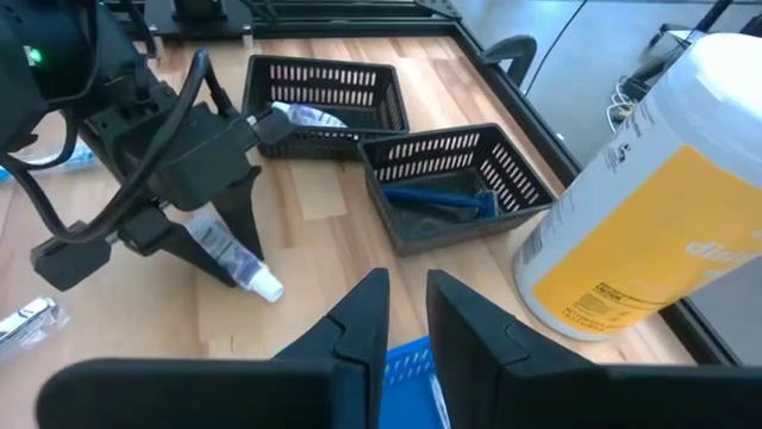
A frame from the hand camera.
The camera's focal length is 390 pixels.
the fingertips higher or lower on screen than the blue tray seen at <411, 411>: higher
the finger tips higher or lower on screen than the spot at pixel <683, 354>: higher
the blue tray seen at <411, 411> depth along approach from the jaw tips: 10.6 cm
